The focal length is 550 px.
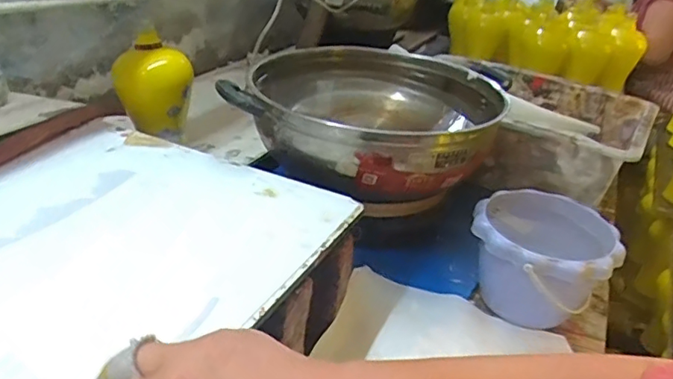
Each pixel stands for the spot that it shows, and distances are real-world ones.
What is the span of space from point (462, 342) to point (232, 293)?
0.941 feet

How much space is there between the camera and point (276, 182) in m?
0.601

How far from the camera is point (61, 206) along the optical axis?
0.542m

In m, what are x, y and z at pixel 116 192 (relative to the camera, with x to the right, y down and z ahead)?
(-0.227, 0.003, 0.570)

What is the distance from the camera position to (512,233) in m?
0.689

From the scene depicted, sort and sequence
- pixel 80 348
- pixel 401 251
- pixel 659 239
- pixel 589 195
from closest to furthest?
pixel 80 348
pixel 401 251
pixel 589 195
pixel 659 239

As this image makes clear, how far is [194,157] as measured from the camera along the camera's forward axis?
646mm

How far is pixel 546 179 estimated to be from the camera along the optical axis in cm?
85.5

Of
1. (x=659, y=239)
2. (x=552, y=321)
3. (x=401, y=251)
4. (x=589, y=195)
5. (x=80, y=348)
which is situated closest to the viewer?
(x=80, y=348)

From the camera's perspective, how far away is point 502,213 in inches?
27.04

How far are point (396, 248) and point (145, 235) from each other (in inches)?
13.25

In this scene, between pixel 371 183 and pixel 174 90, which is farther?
pixel 174 90

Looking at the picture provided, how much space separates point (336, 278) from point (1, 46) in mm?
677

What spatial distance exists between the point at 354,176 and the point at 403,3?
0.925 m

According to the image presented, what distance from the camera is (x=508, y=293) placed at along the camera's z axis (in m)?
0.615

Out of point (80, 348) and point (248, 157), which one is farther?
point (248, 157)

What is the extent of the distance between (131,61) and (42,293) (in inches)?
14.61

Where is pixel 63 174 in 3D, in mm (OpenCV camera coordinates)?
(-294, -16, 597)

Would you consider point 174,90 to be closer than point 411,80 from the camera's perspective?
Yes

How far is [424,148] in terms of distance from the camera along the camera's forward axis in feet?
1.972

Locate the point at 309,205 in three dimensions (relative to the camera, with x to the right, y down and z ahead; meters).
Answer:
(-0.028, 0.016, 0.566)

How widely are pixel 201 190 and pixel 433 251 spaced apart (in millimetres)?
343

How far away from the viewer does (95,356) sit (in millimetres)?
391
